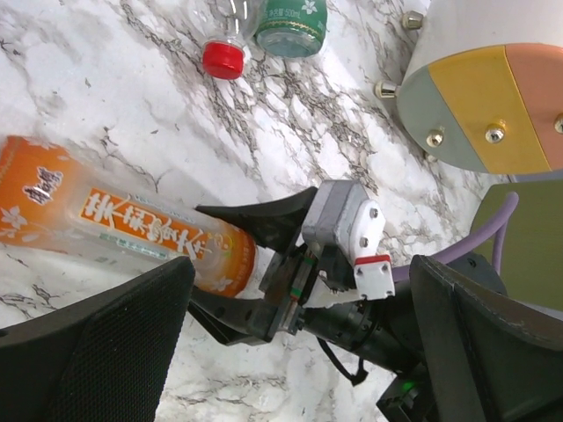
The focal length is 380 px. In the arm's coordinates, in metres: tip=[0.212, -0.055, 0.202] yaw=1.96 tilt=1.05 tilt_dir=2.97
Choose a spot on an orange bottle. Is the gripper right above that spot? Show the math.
Orange bottle: pixel (45, 206)
Going straight down, the gripper lands at: (162, 235)
Gap right in the image ≈ -0.063 m
Gap up in the image ≈ 0.020 m
Image right, in the arm's axes = (cos(yaw), sin(yaw)) = (cos(1.96), sin(1.96)) = (-0.379, 0.925)
Image up, in the arm's axes = (-sin(yaw), cos(yaw)) = (-0.925, -0.379)
Move = gap right × image right + gap up × image up = -0.063 × (-0.379, 0.925) + 0.020 × (-0.925, -0.379) = (0.005, -0.066) m
New position = tip + move = (0.212, -0.055) + (0.005, -0.066) = (0.217, -0.121) m
Length of the move = √(0.005² + (-0.066)²) = 0.066 m
Lined up (within 0.02 m)? 0.066 ≥ 0.02, so no
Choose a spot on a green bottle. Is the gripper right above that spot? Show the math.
Green bottle: pixel (291, 32)
Going straight down, the gripper lands at: (162, 235)
Gap right in the image ≈ 0.121 m
Gap up in the image ≈ 0.169 m
Image right, in the arm's axes = (cos(yaw), sin(yaw)) = (cos(1.96), sin(1.96)) = (-0.379, 0.925)
Image up, in the arm's axes = (-sin(yaw), cos(yaw)) = (-0.925, -0.379)
Move = gap right × image right + gap up × image up = 0.121 × (-0.379, 0.925) + 0.169 × (-0.925, -0.379) = (-0.202, 0.048) m
New position = tip + move = (0.212, -0.055) + (-0.202, 0.048) = (0.010, -0.007) m
Length of the move = √((-0.202)² + 0.048²) = 0.208 m
Lined up (within 0.02 m)? 0.208 ≥ 0.02, so no
